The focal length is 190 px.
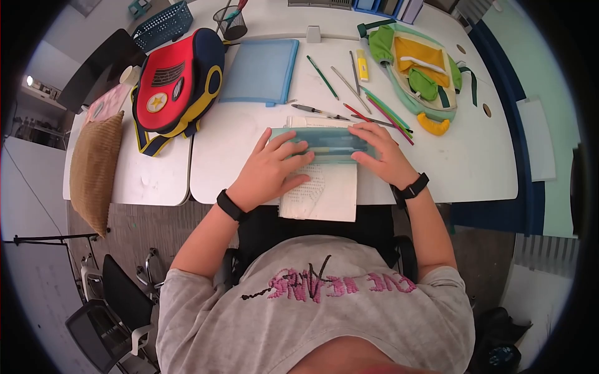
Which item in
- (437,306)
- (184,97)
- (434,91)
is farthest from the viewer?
(434,91)

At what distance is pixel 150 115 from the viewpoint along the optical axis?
36.9cm

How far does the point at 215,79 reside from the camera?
0.39 meters

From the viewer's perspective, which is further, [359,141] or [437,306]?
[359,141]

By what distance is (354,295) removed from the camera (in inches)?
9.68

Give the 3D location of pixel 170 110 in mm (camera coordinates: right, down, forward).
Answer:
(-292, -194, 361)

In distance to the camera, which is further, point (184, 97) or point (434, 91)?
point (434, 91)

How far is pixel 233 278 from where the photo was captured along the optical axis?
1.531 feet

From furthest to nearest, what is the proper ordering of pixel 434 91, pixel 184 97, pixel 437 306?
pixel 434 91, pixel 184 97, pixel 437 306

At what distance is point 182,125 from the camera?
400 millimetres

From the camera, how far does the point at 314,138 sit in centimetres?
36.7

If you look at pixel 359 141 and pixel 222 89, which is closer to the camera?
pixel 359 141

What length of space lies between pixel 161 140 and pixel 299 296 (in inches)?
19.58

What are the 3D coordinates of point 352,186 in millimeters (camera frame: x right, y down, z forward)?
(119, -11, 369)

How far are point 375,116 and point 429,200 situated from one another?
241mm

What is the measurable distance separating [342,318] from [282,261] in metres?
0.17

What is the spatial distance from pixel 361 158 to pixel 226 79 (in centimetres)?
41.8

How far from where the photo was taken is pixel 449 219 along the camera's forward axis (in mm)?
1078

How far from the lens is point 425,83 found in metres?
0.37

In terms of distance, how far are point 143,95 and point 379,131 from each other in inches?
23.33

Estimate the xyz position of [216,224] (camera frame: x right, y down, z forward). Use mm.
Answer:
(-136, 60, 323)

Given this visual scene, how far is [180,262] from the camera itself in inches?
12.39

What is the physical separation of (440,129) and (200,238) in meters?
0.62
